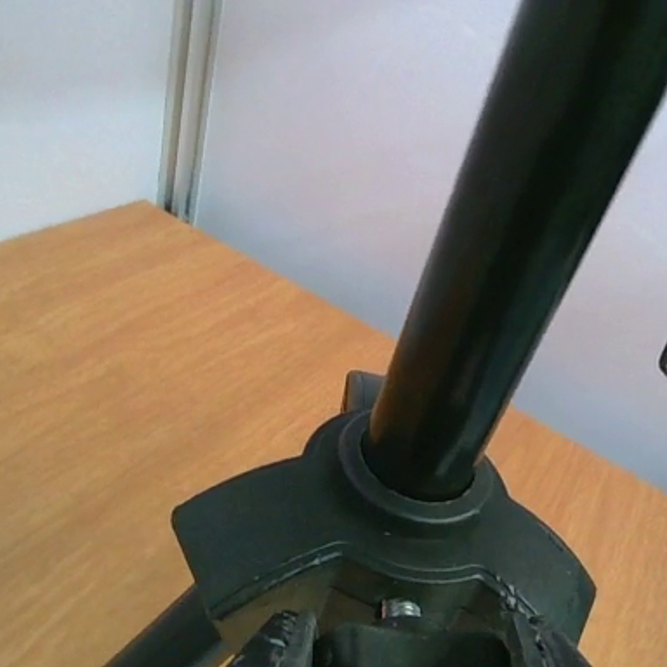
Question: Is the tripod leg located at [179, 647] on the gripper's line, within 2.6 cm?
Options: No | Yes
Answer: No

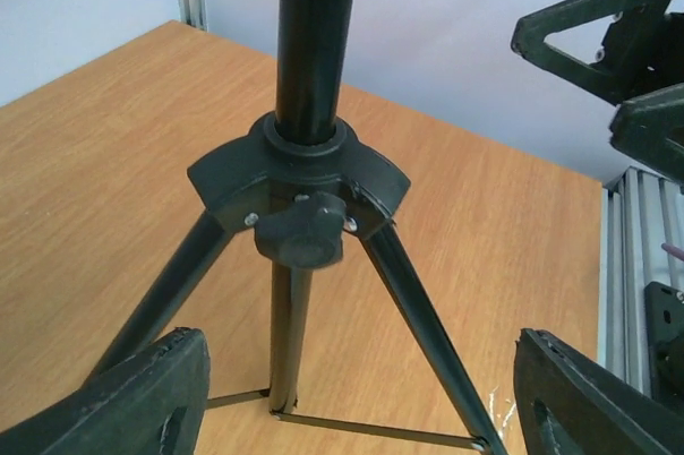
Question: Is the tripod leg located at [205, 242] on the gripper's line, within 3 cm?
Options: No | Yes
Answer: No

